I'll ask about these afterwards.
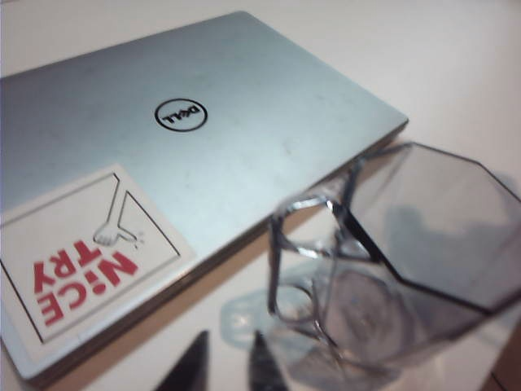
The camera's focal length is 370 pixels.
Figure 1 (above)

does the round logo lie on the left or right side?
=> left
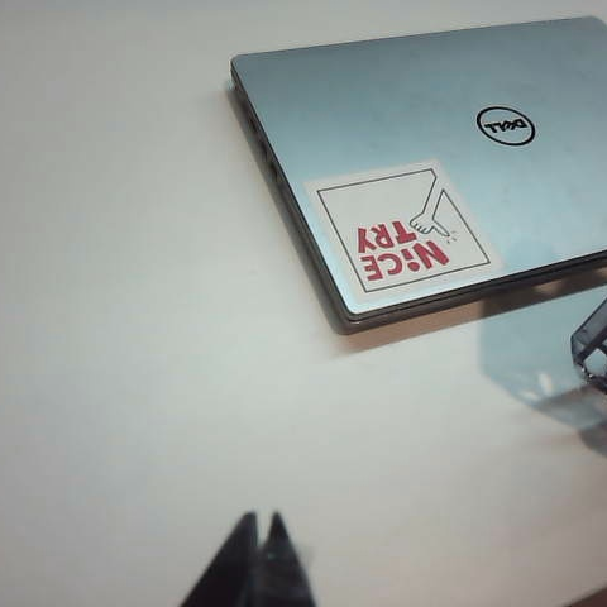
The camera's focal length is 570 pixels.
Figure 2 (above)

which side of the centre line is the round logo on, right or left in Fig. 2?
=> right
